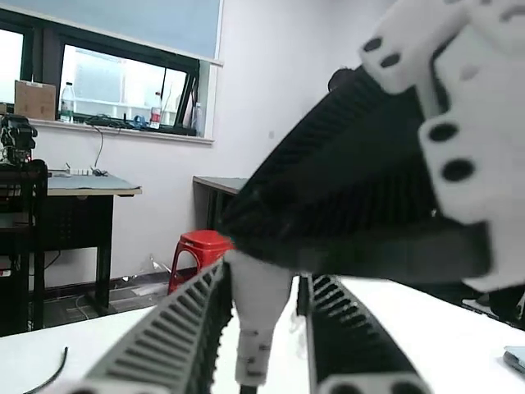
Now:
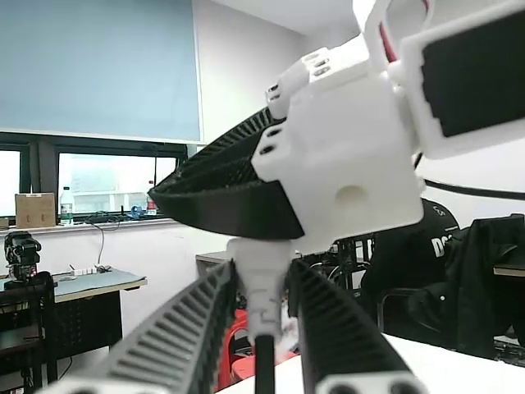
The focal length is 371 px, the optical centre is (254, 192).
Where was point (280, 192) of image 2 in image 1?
moved
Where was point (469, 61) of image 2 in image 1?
out of view
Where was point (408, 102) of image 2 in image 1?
out of view
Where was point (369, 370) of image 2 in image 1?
on the gripper
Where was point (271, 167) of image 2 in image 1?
moved
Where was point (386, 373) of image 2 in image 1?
on the gripper
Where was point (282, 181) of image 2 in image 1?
moved
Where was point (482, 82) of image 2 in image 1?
out of view
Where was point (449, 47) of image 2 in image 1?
out of view
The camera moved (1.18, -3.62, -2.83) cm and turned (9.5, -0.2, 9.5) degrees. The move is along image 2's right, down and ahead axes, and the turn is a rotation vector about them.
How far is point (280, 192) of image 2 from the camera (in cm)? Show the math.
Match in image 1: it moved, so can't triangulate
Depth by eye ≈ 11.4 cm
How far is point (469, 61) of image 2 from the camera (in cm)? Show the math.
Match in image 1: out of view, so can't triangulate
Depth by eye ≈ 9.3 cm
